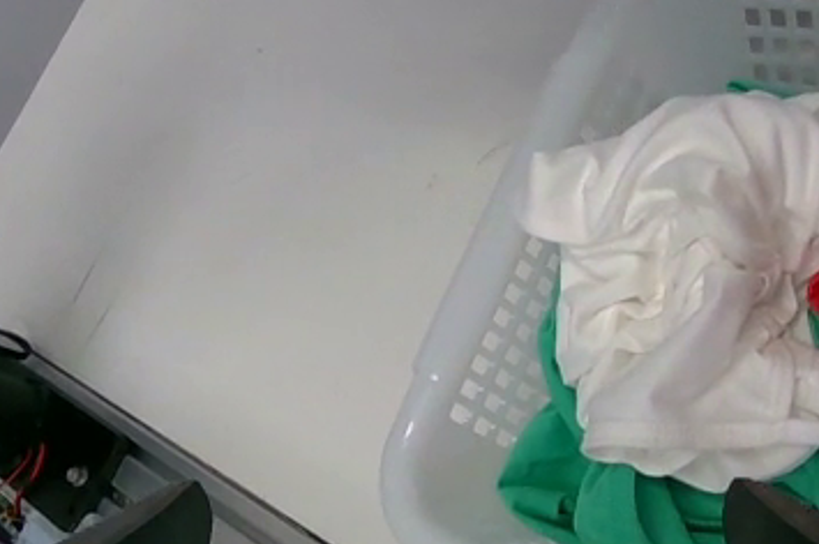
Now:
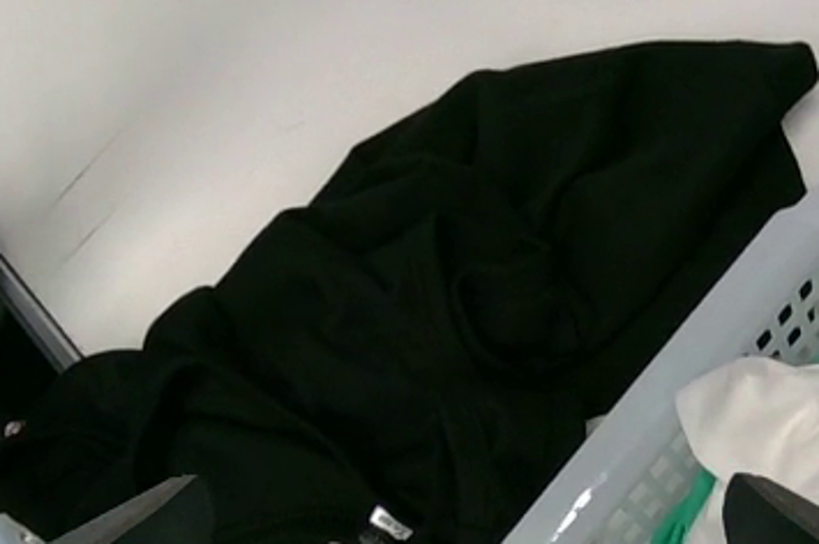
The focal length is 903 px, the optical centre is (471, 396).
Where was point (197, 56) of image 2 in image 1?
[156, 156]
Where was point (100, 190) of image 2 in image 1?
[103, 280]
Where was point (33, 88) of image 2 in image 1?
[37, 226]
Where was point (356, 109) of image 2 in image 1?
[283, 148]
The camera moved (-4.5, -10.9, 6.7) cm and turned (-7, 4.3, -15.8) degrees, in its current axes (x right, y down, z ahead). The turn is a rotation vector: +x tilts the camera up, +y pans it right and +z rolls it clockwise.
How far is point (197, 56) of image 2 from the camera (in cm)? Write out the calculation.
Same point in image 1: (156, 156)
Lens distortion: small
With the camera's turn undone = (156, 156) rotated by (7, -4.3, 15.8) degrees = (161, -68)
Shift in y = -68 - 56 = -124 px
Pixels from centre = -68 - 396 = -464 px
Depth = (focal length · move down - pixels from centre · move ahead) / shift = (903 · (-10.9) - (-464) · 6.7) / (-124) = (-9842.7 - (-3108.8)) / (-124) = -6733.9 / (-124) = 54.3 cm
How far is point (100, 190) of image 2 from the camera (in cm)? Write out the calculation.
Same point in image 1: (103, 280)
Lens distortion: small
With the camera's turn undone = (103, 280) rotated by (7, -4.3, 15.8) degrees = (74, 48)
Shift in y = 48 - 190 = -142 px
Pixels from centre = 48 - 396 = -348 px
Depth = (focal length · move down - pixels from centre · move ahead) / shift = (903 · (-10.9) - (-348) · 6.7) / (-142) = (-9842.7 - (-2331.6)) / (-142) = -7511.1 / (-142) = 52.9 cm
